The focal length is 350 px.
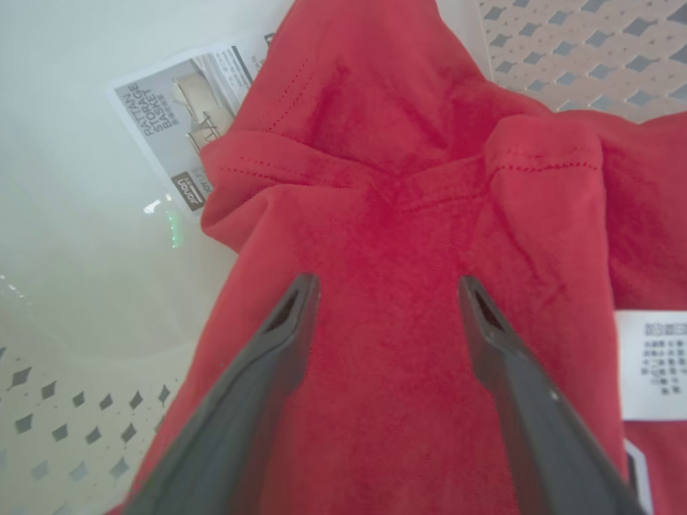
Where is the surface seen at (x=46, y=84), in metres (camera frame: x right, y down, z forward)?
(-0.113, -0.066, 0.142)

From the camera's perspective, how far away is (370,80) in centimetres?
14.9

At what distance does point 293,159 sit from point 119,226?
0.092 meters

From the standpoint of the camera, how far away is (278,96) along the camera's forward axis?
14.9 centimetres

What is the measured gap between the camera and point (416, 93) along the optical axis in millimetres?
146

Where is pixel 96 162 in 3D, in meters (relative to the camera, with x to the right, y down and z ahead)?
(-0.105, -0.041, 0.159)

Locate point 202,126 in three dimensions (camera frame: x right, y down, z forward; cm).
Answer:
(-6.4, -6.0, 16.8)

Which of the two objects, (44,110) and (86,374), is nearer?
(44,110)

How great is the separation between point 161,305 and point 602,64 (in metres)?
0.224

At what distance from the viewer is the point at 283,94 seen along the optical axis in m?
0.149

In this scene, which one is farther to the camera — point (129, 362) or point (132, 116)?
point (129, 362)

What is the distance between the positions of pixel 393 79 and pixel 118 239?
0.475 feet

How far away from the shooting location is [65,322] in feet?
0.572

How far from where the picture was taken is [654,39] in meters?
0.106

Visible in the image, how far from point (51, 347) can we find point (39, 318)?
1.5 centimetres

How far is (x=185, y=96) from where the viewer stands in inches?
6.33

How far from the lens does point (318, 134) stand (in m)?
0.157

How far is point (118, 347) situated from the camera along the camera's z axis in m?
0.184

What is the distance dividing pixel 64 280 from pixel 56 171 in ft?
0.163

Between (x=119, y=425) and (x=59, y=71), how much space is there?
0.150 metres
